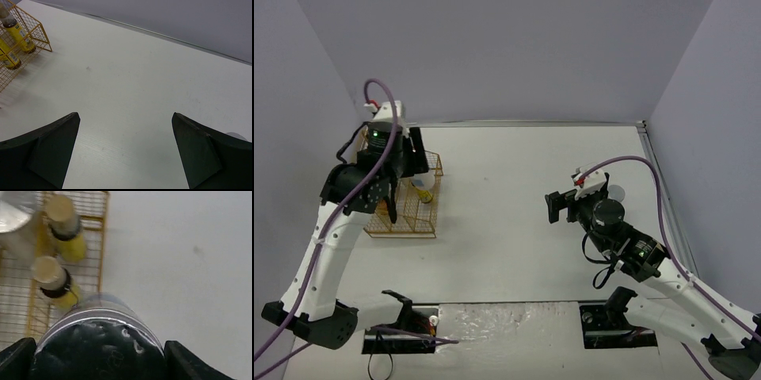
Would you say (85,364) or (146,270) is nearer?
(85,364)

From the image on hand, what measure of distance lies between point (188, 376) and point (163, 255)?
0.433m

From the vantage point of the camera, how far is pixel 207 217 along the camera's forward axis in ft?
1.798

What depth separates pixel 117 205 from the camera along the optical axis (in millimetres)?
536

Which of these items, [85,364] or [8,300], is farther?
[8,300]

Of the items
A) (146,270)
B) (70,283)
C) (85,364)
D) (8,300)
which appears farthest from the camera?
(146,270)

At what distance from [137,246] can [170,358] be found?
0.404m

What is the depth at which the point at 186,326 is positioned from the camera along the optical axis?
500 millimetres

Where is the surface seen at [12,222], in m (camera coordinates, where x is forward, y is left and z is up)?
(0.314, 0.111, 0.061)

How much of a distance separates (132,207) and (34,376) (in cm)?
45.4

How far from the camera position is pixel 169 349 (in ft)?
0.436

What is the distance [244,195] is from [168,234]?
153 millimetres

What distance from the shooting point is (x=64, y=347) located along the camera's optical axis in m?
0.116

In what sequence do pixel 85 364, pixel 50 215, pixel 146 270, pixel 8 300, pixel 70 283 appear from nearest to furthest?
pixel 85 364
pixel 50 215
pixel 70 283
pixel 8 300
pixel 146 270

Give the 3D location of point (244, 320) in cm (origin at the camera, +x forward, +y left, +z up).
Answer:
(51.3, -18.8, -5.6)

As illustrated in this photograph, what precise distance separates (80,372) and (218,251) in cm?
46.0

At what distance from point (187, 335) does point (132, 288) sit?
11.1 centimetres

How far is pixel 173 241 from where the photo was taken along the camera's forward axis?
53.1 cm

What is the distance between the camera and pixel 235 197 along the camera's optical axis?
56.3 centimetres

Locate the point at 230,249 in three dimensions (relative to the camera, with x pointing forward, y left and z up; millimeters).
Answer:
(539, -172, 58)

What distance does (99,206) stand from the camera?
1.744ft

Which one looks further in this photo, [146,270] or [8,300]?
[146,270]

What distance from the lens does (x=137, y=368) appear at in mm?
118
